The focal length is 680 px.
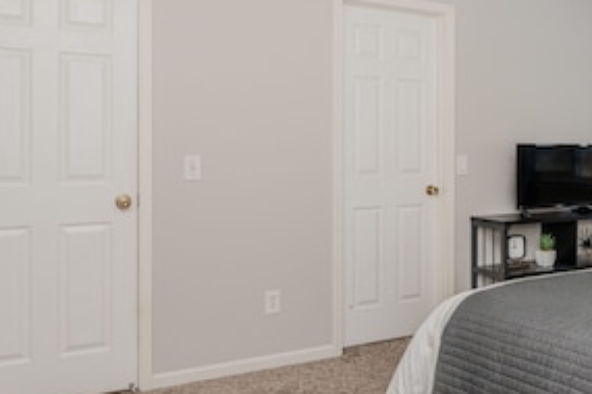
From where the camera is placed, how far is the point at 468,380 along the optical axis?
1.83 metres

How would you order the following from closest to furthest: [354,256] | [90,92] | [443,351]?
[443,351]
[90,92]
[354,256]

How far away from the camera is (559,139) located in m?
4.48

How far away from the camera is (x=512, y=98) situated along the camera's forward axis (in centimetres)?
428

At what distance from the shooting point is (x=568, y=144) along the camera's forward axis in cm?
448

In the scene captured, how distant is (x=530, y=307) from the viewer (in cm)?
181

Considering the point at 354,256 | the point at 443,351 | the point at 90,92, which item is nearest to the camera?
the point at 443,351

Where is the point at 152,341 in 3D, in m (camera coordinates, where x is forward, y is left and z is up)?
(3.46, 0.66, -0.67)

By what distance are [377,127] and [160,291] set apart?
1.49 m

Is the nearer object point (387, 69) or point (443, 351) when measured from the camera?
point (443, 351)

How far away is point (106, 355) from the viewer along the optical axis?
3.40 metres

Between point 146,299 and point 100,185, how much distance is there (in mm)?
579

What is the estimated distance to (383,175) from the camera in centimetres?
402

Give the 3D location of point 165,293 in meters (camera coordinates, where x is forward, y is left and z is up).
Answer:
(3.47, 0.61, -0.45)

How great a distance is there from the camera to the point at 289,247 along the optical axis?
12.2 ft

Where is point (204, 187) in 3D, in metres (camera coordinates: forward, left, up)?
(3.51, 0.44, 0.06)

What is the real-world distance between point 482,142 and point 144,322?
2.24 m

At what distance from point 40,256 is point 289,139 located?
129 cm

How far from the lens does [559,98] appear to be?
14.6 ft

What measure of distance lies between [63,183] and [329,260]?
1.40 m

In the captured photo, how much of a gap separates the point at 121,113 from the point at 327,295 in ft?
4.76

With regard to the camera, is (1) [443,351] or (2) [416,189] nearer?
(1) [443,351]

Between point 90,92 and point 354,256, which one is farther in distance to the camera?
point 354,256
